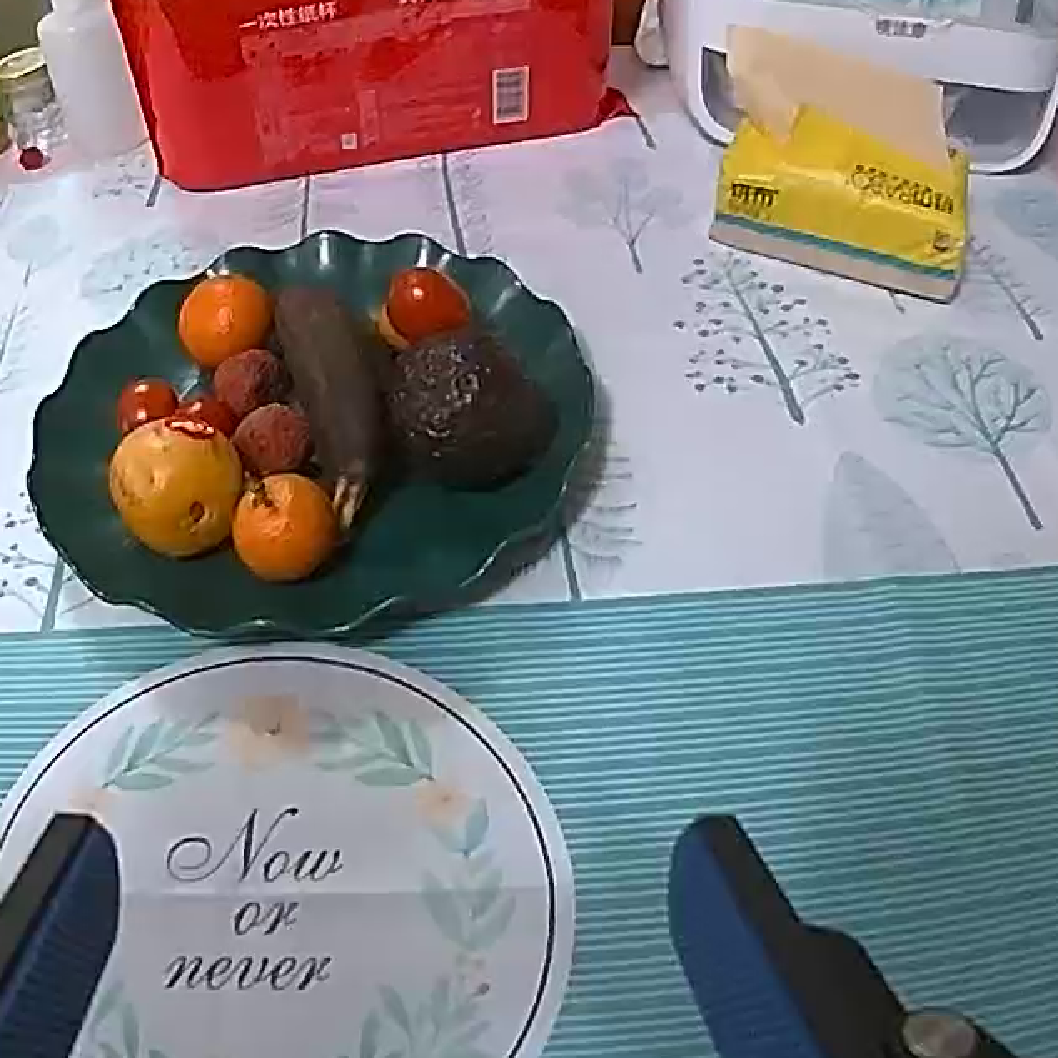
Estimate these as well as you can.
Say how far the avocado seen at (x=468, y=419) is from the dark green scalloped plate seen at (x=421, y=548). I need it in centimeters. Close to 5 centimeters.
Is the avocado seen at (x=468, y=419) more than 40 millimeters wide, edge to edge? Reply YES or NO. YES
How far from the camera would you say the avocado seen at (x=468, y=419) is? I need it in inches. Estimated at 15 inches.
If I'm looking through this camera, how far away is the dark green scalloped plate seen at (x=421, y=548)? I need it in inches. That's 15 inches.
